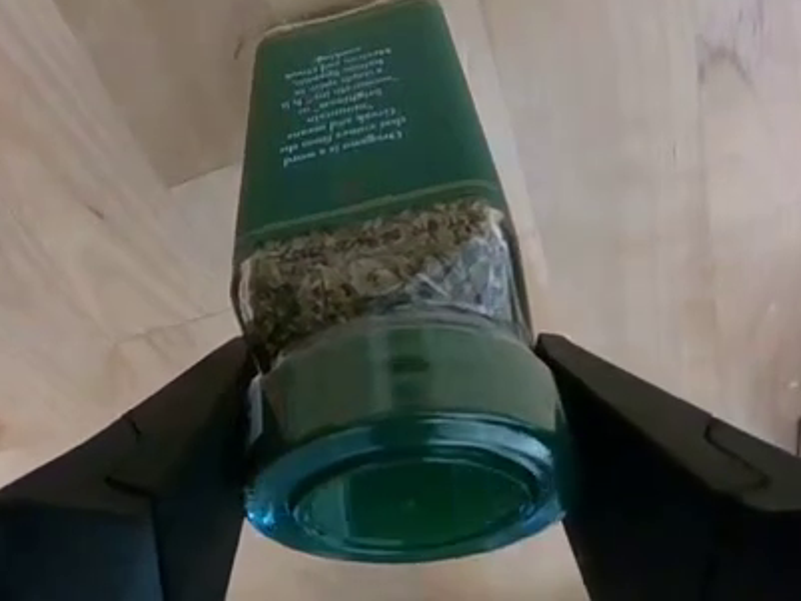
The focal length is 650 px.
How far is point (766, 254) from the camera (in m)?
0.191
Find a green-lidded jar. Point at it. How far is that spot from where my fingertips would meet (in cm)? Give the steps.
Where the fingertips would meet: pixel (392, 356), depth ≈ 10.9 cm
Green-lidded jar: pixel (410, 434), depth ≈ 7.1 cm
Forward = object depth − fingertip depth = 7.1 − 10.9 = -3.8 cm
Right of the fingertips ≈ -0.2 cm
Down from the fingertips ≈ 0.2 cm
Straight-line distance = √(forward² + right² + down²) = √((-3.8)² + (-0.2)² + 0.2²) = 3.8 cm
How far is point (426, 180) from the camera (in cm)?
9.5
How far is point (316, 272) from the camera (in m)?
0.088
